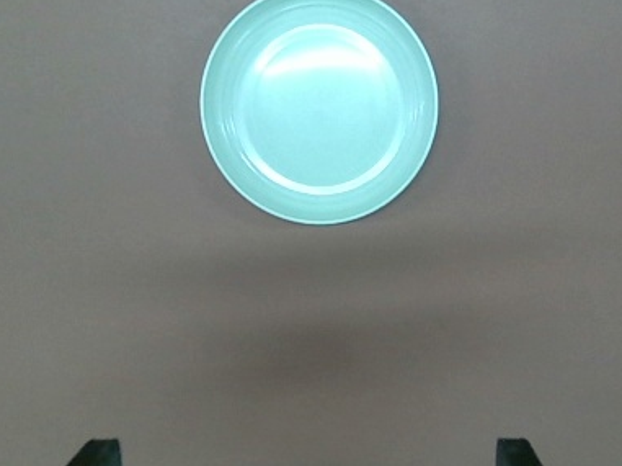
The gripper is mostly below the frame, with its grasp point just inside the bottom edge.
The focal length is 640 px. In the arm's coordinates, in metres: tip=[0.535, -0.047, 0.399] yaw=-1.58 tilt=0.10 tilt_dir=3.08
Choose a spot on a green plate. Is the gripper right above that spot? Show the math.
Green plate: at (319, 84)
Spot straight below the gripper: (341, 199)
Gap right in the picture ≈ -0.018 m
Gap up in the picture ≈ 0.097 m
Picture right, in the arm's axes = (cos(yaw), sin(yaw)) = (cos(-1.58), sin(-1.58)) = (-0.009, -1.000)
Picture up, in the arm's axes = (-sin(yaw), cos(yaw)) = (1.000, -0.009)
Move = gap right × picture right + gap up × picture up = -0.018 × (-0.009, -1.000) + 0.097 × (1.000, -0.009) = (0.097, 0.017) m
Target = tip + move = (0.535, -0.047) + (0.097, 0.017) = (0.632, -0.030) m
Distance to move = √(0.097² + 0.017²) = 0.098 m
Lined up (within 0.02 m)? 0.098 ≥ 0.02, so no
